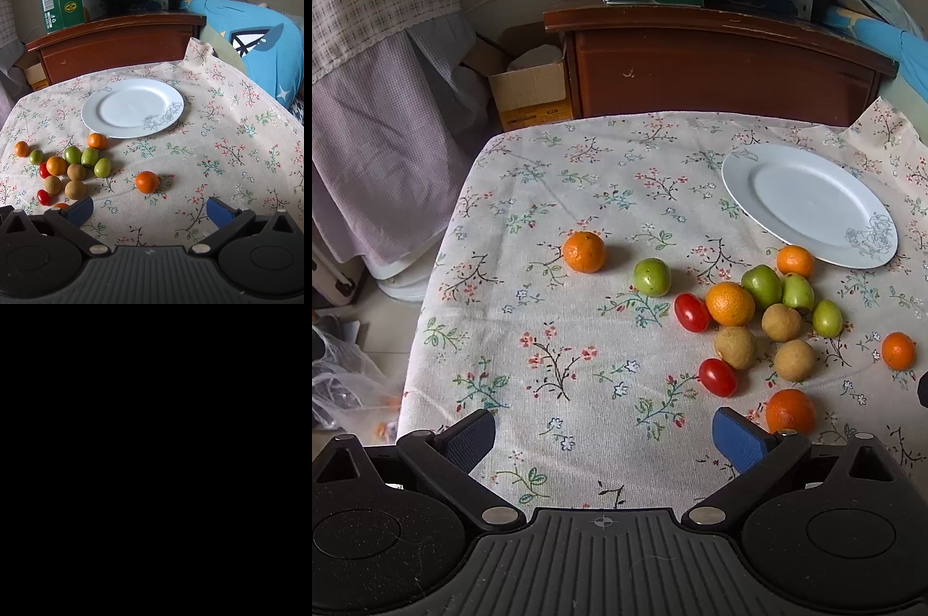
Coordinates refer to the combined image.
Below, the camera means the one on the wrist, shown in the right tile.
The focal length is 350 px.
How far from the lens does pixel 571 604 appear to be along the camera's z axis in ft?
0.122

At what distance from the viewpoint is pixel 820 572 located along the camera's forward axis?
39 mm

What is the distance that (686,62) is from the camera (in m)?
0.365

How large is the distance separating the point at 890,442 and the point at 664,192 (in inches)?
11.69

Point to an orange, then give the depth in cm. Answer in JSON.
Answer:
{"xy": [791, 411], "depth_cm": 18.1}

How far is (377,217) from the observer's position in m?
0.489

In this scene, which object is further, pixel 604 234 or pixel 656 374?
pixel 604 234

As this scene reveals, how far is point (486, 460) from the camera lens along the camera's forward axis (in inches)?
7.50

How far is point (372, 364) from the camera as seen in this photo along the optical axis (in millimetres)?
477

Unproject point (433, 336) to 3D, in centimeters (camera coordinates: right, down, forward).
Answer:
(-14.0, 2.0, 23.9)

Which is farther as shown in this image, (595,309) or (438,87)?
(438,87)

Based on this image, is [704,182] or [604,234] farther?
[704,182]

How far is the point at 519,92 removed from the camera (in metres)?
0.489

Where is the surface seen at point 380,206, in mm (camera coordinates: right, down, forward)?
(-404, -179, 485)

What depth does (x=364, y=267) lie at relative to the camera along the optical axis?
734 millimetres

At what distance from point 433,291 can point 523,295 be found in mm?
83

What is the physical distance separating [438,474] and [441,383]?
167mm

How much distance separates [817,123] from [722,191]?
27.1cm
